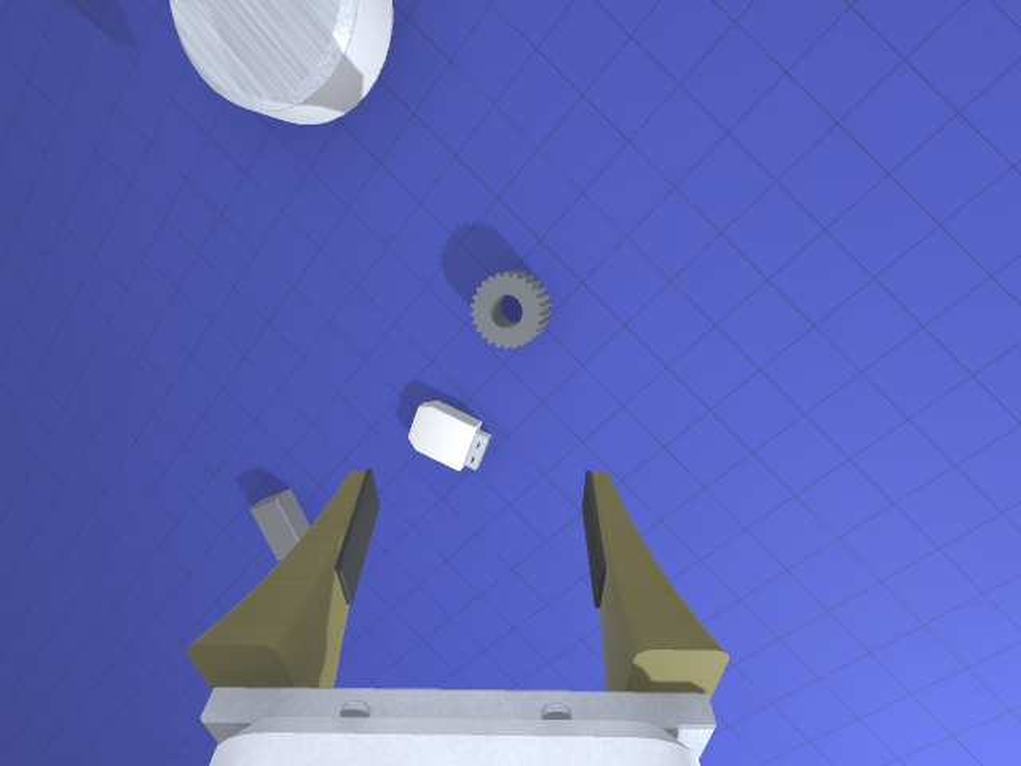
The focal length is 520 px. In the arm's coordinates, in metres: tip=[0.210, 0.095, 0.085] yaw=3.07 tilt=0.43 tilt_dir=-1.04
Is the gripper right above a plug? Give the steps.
Plug: pixel (449, 436)
Where the gripper would land: (552, 389)
Offset right in the image: about -0.047 m
Offset up in the image: about -0.024 m
Image right, in the arm's axes = (cos(yaw), sin(yaw)) = (cos(3.07), sin(3.07)) = (-0.997, 0.072)
Image up, in the arm's axes = (-sin(yaw), cos(yaw)) = (-0.072, -0.997)
Move = offset right * image right + offset up * image up = -0.047 * (-0.997, 0.072) + (-0.024) * (-0.072, -0.997) = (0.049, 0.021) m
Target = tip + move = (0.210, 0.095) + (0.049, 0.021) = (0.259, 0.116) m
Distance to move = sqrt(0.049^2 + 0.021^2) = 0.053 m
Lined up (within 0.02 m)? 0.053 >= 0.02, so no
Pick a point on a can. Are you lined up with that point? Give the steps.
Can: pixel (287, 51)
Where the gripper would land: (552, 389)
Offset right in the image: about -0.098 m
Offset up in the image: about 0.135 m
Image right, in the arm's axes = (cos(yaw), sin(yaw)) = (cos(3.07), sin(3.07)) = (-0.997, 0.072)
Image up, in the arm's axes = (-sin(yaw), cos(yaw)) = (-0.072, -0.997)
Move = offset right * image right + offset up * image up = -0.098 * (-0.997, 0.072) + 0.135 * (-0.072, -0.997) = (0.088, -0.142) m
Target = tip + move = (0.210, 0.095) + (0.088, -0.142) = (0.298, -0.047) m
Distance to move = sqrt(0.088^2 + (-0.142)^2) = 0.167 m
Lined up (within 0.02 m)? 0.167 >= 0.02, so no
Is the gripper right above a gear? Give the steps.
Gear: pixel (495, 316)
Where the gripper would land: (552, 389)
Offset right in the image: about -0.023 m
Offset up in the image: about 0.033 m
Image right, in the arm's axes = (cos(yaw), sin(yaw)) = (cos(3.07), sin(3.07)) = (-0.997, 0.072)
Image up, in the arm's axes = (-sin(yaw), cos(yaw)) = (-0.072, -0.997)
Move = offset right * image right + offset up * image up = -0.023 * (-0.997, 0.072) + 0.033 * (-0.072, -0.997) = (0.021, -0.035) m
Target = tip + move = (0.210, 0.095) + (0.021, -0.035) = (0.231, 0.060) m
Distance to move = sqrt(0.021^2 + (-0.035)^2) = 0.041 m
Lined up (within 0.02 m)? 0.041 >= 0.02, so no
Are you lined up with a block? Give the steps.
Block: pixel (281, 522)
Where the gripper would land: (552, 389)
Offset right in the image: about -0.147 m
Offset up in the image: about -0.084 m
Image right, in the arm's axes = (cos(yaw), sin(yaw)) = (cos(3.07), sin(3.07)) = (-0.997, 0.072)
Image up, in the arm's axes = (-sin(yaw), cos(yaw)) = (-0.072, -0.997)
Move = offset right * image right + offset up * image up = -0.147 * (-0.997, 0.072) + (-0.084) * (-0.072, -0.997) = (0.153, 0.073) m
Target = tip + move = (0.210, 0.095) + (0.153, 0.073) = (0.363, 0.168) m
Distance to move = sqrt(0.153^2 + 0.073^2) = 0.170 m
Lined up (within 0.02 m)? 0.170 >= 0.02, so no
